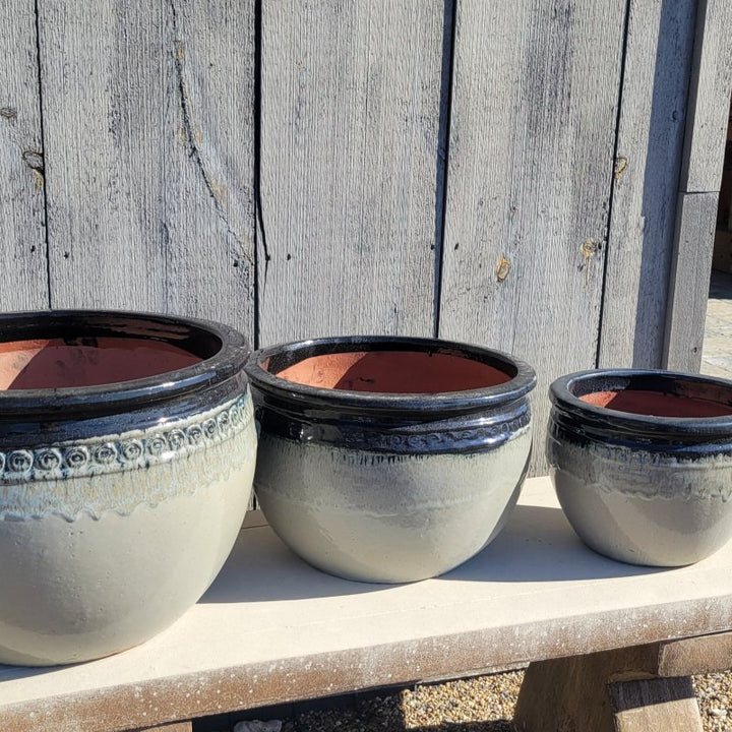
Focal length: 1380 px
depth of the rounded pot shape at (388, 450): 1.5 m
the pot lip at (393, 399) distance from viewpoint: 1.5 m
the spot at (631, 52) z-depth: 2.0 m
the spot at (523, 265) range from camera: 2.0 m
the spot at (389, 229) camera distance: 1.9 m
